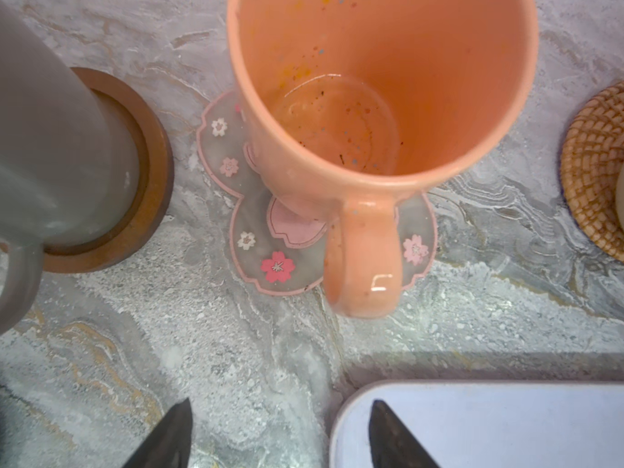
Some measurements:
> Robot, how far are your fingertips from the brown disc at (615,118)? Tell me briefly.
Something like 0.246 m.
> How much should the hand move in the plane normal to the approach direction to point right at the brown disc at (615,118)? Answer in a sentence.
You'd move 0.198 m right and 0.068 m up.
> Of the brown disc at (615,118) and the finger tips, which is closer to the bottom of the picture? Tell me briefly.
The finger tips are nearer the bottom of the picture than the brown disc at (615,118).
